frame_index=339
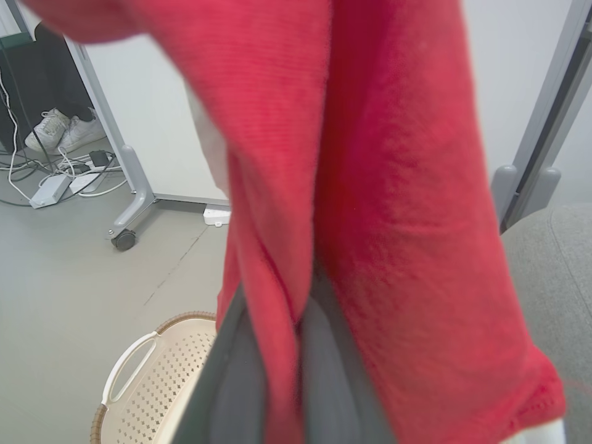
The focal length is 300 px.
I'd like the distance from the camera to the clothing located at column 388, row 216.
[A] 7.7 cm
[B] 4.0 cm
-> A
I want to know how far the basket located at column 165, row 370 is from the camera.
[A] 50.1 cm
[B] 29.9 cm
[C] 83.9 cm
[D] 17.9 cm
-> A
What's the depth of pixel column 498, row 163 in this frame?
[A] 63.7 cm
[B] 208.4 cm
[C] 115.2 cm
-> A
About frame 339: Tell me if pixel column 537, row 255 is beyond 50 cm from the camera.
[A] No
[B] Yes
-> A
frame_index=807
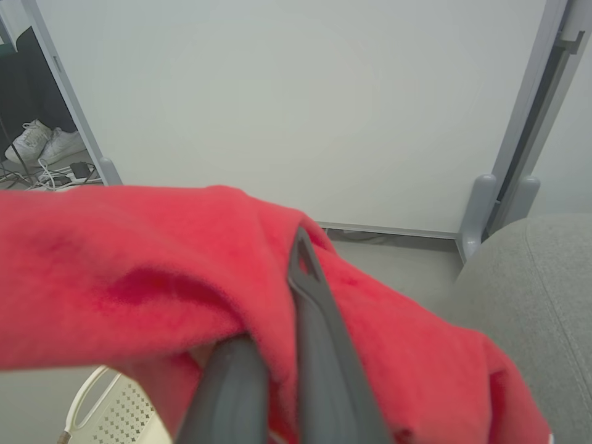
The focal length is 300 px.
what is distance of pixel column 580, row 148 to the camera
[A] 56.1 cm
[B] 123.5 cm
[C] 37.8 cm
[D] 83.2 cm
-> A
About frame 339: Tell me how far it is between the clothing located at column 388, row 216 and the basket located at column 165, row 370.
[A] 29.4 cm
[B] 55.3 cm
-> B
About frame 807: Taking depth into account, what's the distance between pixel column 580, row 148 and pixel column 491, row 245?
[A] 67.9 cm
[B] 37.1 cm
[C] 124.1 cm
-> B
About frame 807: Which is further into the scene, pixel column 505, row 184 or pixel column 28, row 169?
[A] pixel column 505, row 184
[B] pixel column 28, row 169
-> B
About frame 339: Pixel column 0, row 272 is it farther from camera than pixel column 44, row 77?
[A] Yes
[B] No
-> B
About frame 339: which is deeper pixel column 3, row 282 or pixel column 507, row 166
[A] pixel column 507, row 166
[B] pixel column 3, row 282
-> B
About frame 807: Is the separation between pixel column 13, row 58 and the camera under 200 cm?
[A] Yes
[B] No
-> A
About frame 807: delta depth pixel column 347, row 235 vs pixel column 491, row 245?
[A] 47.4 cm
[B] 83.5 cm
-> A
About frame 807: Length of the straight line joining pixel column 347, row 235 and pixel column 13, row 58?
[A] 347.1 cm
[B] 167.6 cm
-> B
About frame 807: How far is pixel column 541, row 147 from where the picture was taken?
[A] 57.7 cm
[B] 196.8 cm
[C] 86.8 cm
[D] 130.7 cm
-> A
